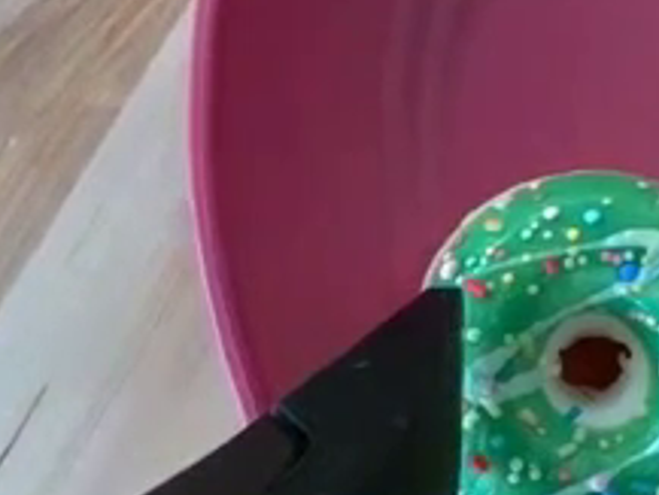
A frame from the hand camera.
(1) Quick check: how far is the green sprinkled donut at [596, 375] from the spot at [508, 447] (cm)?
Solution: Around 1.5 cm, point to point.
(2) How far from the camera would you say the green sprinkled donut at [596, 375] is (cm)?
Solution: 12.0 cm or so.
(3) Depth reading at the spot at [280, 201] (cm)?
Solution: Approximately 12.2 cm.
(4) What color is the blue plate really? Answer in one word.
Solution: Pink
(5) How far is the spot at [551, 56] from where the picture was taken (cm)?
Solution: Its depth is about 13.1 cm.
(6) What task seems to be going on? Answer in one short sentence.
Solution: The gripper seems to be picking up or placing a donut on a plate.
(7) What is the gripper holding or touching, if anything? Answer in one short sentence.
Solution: The black gripper finger is right at the green sprinkled donut, but it isn't clear whether it is gripping it.
